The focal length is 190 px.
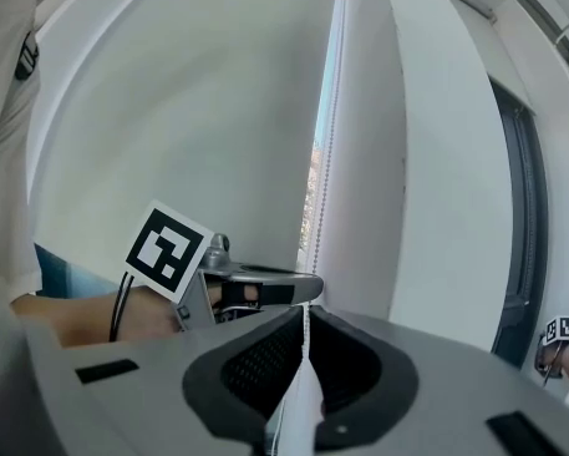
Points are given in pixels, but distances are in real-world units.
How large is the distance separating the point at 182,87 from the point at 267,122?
0.678ft

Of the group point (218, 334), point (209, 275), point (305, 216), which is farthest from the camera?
point (305, 216)

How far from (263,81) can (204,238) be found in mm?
329

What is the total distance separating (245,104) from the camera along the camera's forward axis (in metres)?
0.302

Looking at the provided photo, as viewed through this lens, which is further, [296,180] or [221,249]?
[296,180]

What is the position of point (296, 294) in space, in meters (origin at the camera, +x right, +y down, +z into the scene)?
(0.011, 0.065, 0.179)

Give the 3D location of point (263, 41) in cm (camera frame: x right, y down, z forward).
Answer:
(-6.0, -40.4, 30.6)

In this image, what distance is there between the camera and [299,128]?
29.7 centimetres

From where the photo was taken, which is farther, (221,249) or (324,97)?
(324,97)

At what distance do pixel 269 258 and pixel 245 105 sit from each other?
0.272 metres

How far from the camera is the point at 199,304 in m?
0.141

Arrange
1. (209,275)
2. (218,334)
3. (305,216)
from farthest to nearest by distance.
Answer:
1. (305,216)
2. (209,275)
3. (218,334)

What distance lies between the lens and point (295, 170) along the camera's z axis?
29.5cm

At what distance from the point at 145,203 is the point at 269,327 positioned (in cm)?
33.4

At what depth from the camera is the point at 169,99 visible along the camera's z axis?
308mm

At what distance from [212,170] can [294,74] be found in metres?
0.244

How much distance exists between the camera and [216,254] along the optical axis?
0.164 metres

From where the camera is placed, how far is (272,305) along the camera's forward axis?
0.168 meters

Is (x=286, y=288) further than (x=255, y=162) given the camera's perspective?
No

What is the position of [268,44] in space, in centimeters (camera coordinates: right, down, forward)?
(-4.8, -39.5, 30.5)

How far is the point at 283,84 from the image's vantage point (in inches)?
11.86

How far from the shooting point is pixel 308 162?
0.967 ft

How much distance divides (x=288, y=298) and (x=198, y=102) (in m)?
0.370
